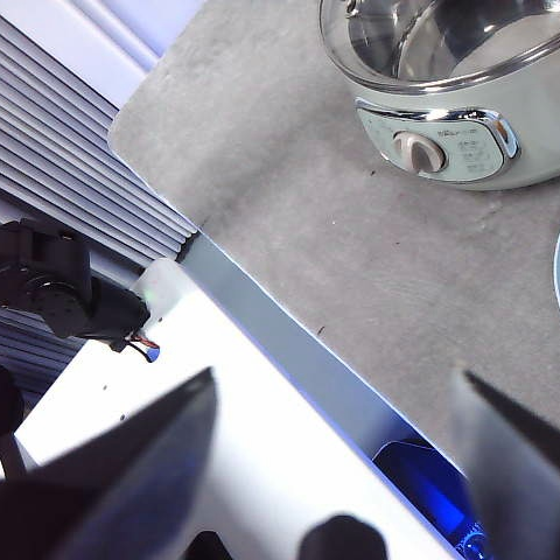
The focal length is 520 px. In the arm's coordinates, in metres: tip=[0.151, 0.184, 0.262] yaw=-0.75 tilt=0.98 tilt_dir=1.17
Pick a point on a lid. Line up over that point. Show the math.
Lid: at (393, 46)
Where the gripper would land: (516, 505)
Offset right in the image: about -0.029 m
Offset up in the image: about 0.354 m
Image right, in the arm's axes = (cos(yaw), sin(yaw)) = (cos(-0.75), sin(-0.75)) = (0.732, -0.682)
Image up, in the arm's axes = (-sin(yaw), cos(yaw)) = (0.682, 0.732)
Move = offset right * image right + offset up * image up = -0.029 * (0.732, -0.682) + 0.354 * (0.682, 0.732) = (0.220, 0.279) m
Target = tip + move = (0.151, 0.184) + (0.220, 0.279) = (0.371, 0.463) m
Length of the move = sqrt(0.220^2 + 0.279^2) = 0.355 m
Lined up to begin with (within 0.02 m)? 0.355 >= 0.02, so no
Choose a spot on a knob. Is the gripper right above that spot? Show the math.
Knob: at (420, 154)
Where the gripper would land: (516, 505)
Offset right in the image: about -0.013 m
Offset up in the image: about 0.216 m
Image right, in the arm's axes = (cos(yaw), sin(yaw)) = (cos(-0.75), sin(-0.75)) = (0.732, -0.682)
Image up, in the arm's axes = (-sin(yaw), cos(yaw)) = (0.682, 0.732)
Move = offset right * image right + offset up * image up = -0.013 * (0.732, -0.682) + 0.216 * (0.682, 0.732) = (0.138, 0.167) m
Target = tip + move = (0.151, 0.184) + (0.138, 0.167) = (0.289, 0.351) m
Length of the move = sqrt(0.138^2 + 0.167^2) = 0.217 m
Lined up (within 0.02 m)? 0.217 >= 0.02, so no
